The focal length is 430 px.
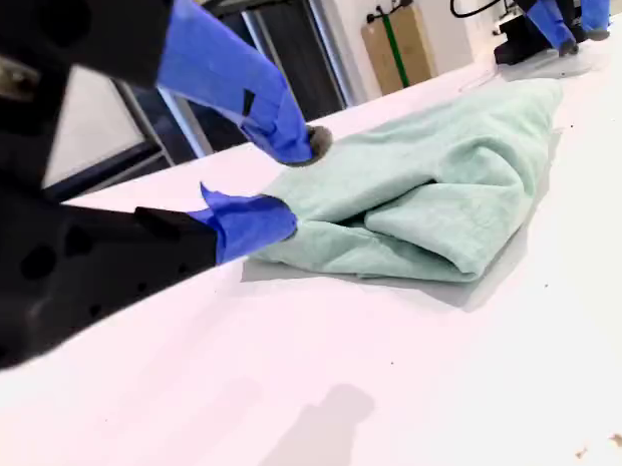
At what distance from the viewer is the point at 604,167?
173mm

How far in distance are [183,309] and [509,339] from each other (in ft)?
0.519

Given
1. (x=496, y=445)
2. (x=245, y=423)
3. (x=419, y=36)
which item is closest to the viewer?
(x=496, y=445)

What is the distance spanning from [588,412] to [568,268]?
0.053m

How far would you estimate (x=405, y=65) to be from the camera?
2.110m

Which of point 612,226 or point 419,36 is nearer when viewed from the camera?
point 612,226

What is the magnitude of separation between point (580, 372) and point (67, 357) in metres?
0.225

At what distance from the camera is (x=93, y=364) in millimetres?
207

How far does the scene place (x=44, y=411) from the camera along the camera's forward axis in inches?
7.36

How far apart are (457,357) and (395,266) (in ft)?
0.153

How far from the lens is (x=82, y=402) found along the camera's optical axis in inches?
7.10

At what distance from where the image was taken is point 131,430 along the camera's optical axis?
151mm

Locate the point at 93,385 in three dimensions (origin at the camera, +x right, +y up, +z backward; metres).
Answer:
(-0.089, -0.069, -0.190)

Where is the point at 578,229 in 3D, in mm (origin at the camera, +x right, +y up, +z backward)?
(90, 1, -143)

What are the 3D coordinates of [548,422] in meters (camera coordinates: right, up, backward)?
(0.049, -0.043, -0.090)

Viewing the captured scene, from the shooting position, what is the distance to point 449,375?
0.112m

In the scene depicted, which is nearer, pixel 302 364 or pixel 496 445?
pixel 496 445

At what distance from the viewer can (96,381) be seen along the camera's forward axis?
0.191 meters

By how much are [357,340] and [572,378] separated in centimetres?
6.2

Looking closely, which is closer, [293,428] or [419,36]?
[293,428]

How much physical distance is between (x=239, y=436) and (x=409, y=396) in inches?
1.97

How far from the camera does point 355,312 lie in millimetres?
154

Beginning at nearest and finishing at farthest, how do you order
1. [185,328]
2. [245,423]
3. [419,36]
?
[245,423] → [185,328] → [419,36]
